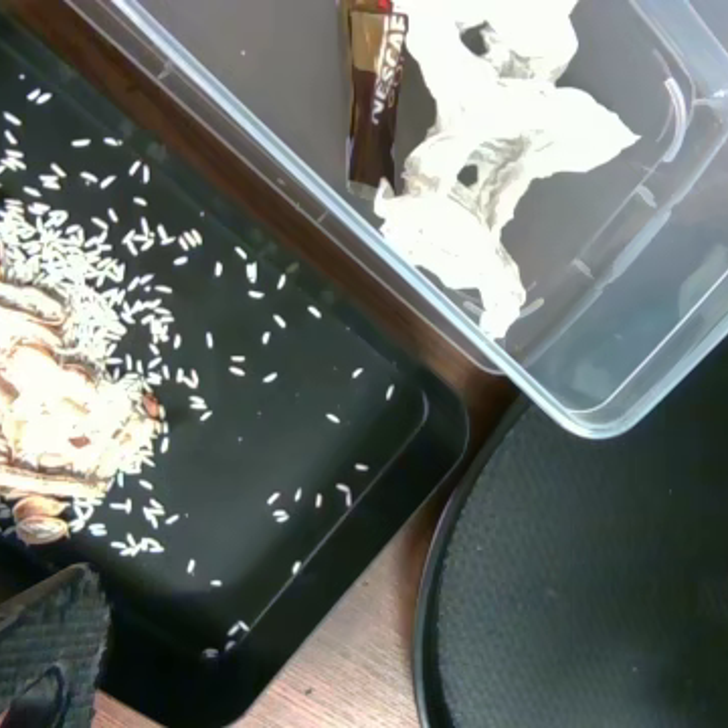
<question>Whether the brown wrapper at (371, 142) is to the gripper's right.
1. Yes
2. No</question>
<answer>2</answer>
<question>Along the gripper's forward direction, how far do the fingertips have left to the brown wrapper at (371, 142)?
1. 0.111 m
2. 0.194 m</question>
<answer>2</answer>
